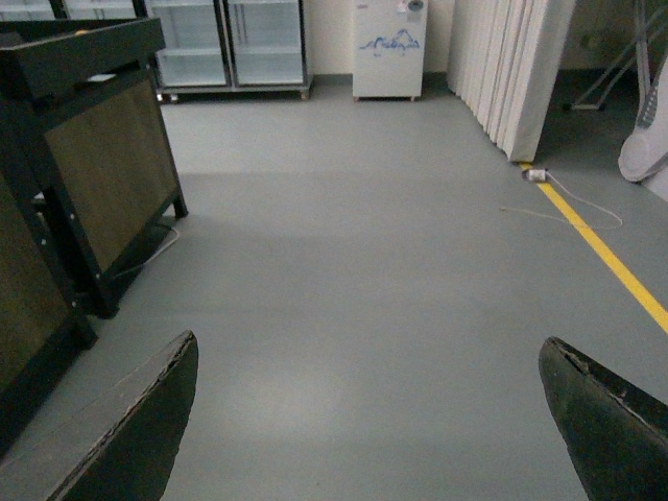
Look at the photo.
The camera sees the point at column 650, row 459 at a depth of 69 millimeters.
The distance between the lens and the point at column 102, row 409 is 71 millimeters.
In camera coordinates, the point at column 171, row 424 has a depth of 86 millimeters.
The camera is separated from the point at column 171, row 453 by 86 millimeters.
The camera is separated from the point at column 601, row 424 by 79 millimeters.
The point at column 635, row 421 sits 72 millimeters from the camera.
Relative to the camera, the point at column 141, row 471 sits at a depth of 76 millimeters.
